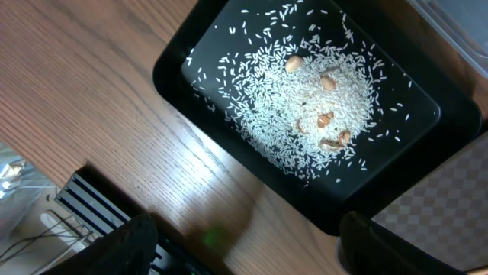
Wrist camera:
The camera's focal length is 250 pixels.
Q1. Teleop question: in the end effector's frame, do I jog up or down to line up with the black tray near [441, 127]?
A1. down

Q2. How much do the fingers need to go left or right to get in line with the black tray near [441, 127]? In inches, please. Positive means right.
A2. 8.0

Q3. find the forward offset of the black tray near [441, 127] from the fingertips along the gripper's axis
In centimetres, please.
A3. 16.4

